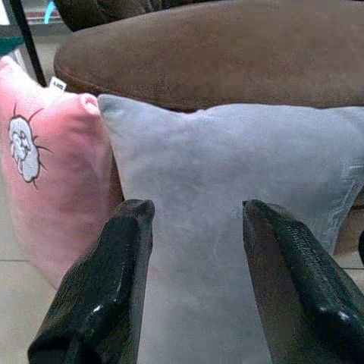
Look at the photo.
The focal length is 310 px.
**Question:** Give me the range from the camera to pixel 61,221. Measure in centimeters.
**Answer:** 41.7 centimeters

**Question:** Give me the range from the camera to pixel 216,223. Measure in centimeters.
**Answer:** 27.5 centimeters

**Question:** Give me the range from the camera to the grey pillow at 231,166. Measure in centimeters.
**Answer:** 25.8 centimeters

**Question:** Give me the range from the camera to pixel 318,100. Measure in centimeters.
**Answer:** 33.7 centimeters

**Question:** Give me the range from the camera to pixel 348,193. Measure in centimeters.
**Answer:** 27.4 centimeters

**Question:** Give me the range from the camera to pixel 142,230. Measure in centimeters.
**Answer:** 7.7 centimeters

